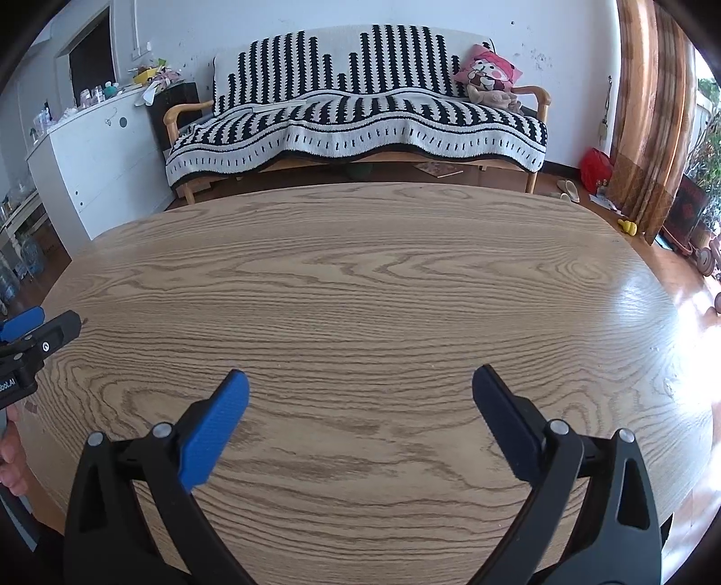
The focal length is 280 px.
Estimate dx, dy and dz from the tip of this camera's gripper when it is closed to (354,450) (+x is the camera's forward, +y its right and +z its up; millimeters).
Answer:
(29, -6, -64)

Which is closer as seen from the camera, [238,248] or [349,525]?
[349,525]

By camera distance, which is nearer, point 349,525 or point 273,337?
point 349,525

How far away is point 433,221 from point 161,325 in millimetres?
342

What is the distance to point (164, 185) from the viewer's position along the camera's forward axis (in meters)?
1.37

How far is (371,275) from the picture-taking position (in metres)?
0.27

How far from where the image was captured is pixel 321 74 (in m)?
1.08

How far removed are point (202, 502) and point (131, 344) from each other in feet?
0.63

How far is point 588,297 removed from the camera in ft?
0.77

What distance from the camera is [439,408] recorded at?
0.18m

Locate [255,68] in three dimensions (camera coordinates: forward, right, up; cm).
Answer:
(104.1, -58.0, 123.8)

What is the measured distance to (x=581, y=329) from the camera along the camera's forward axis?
207 millimetres

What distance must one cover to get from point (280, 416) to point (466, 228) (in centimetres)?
29.0

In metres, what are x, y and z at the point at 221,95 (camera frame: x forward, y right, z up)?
(1.098, -0.791, 1.127)

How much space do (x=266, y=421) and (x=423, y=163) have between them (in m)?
1.71

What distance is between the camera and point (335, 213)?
1.158 feet

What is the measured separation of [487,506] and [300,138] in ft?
3.46

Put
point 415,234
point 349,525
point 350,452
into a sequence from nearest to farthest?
point 349,525
point 350,452
point 415,234

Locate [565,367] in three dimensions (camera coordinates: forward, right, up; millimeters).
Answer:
(184, 174, -62)

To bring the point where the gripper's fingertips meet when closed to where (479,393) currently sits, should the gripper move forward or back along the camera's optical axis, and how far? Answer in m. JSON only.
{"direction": "back", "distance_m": 0.031}

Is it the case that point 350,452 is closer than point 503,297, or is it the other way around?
point 350,452

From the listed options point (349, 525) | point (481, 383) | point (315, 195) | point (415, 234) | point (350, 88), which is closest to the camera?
point (481, 383)

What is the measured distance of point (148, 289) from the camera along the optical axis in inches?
10.90

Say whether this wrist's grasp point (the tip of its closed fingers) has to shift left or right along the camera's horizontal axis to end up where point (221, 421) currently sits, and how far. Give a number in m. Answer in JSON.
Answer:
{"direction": "left", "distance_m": 0.050}

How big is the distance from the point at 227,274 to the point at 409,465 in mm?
260

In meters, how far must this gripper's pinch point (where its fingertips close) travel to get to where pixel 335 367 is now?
0.08

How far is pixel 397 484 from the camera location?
0.14m
